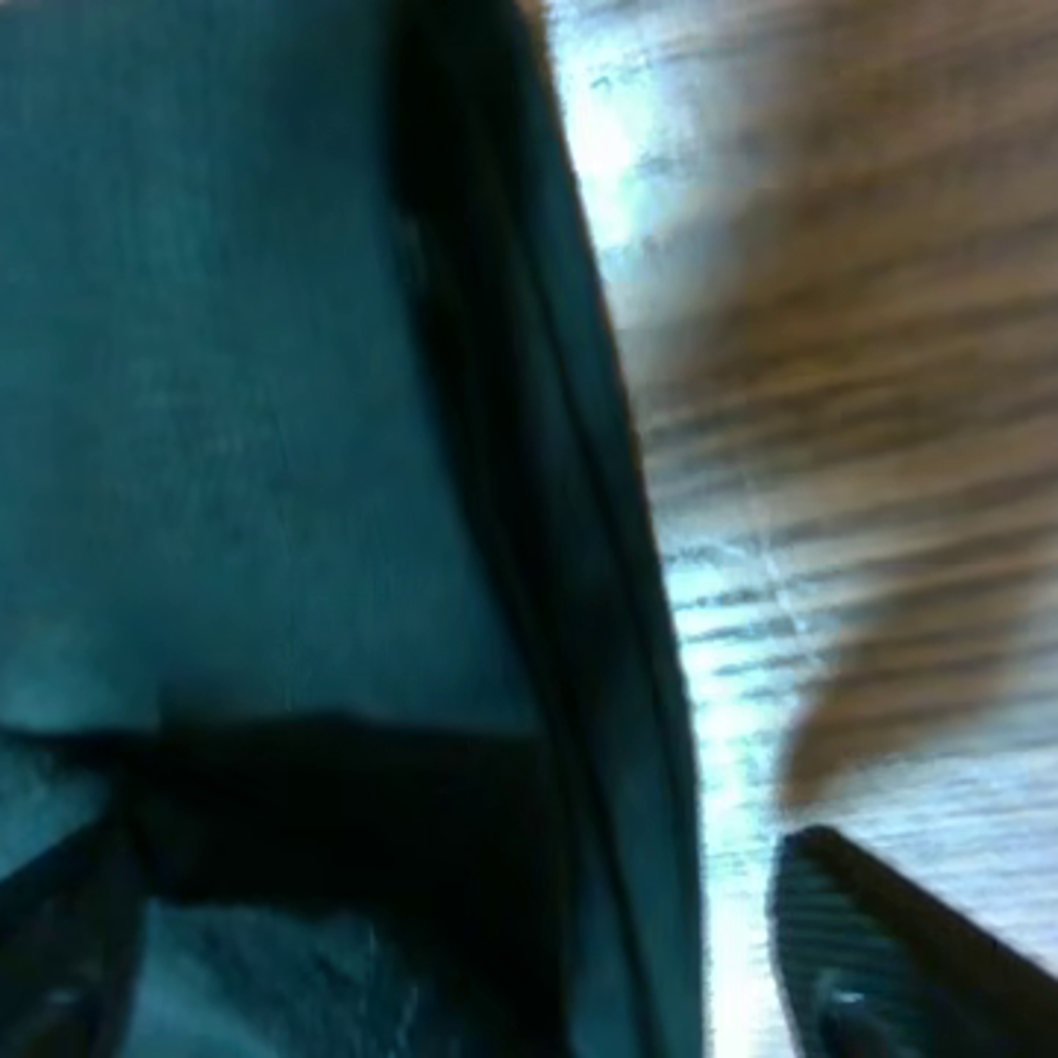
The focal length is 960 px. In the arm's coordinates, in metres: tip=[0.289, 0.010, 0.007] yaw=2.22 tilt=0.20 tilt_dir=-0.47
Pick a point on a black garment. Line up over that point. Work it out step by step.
Black garment: at (74, 412)
Where the gripper would land: (465, 825)
Error right in the image ~ -0.037 m
Error up in the image ~ 0.042 m
Image right, in the arm's axes = (cos(yaw), sin(yaw)) = (cos(2.22), sin(2.22)) = (-0.605, 0.797)
Image up, in the arm's axes = (-sin(yaw), cos(yaw)) = (-0.797, -0.605)
Move = error right * image right + error up * image up = -0.037 * (-0.605, 0.797) + 0.042 * (-0.797, -0.605) = (-0.011, -0.055) m
New position = tip + move = (0.289, 0.010) + (-0.011, -0.055) = (0.278, -0.045) m
Length of the move = sqrt((-0.011)**2 + (-0.055)**2) = 0.056 m
Lined up before the move (within 0.02 m)? 0.056 >= 0.02, so no
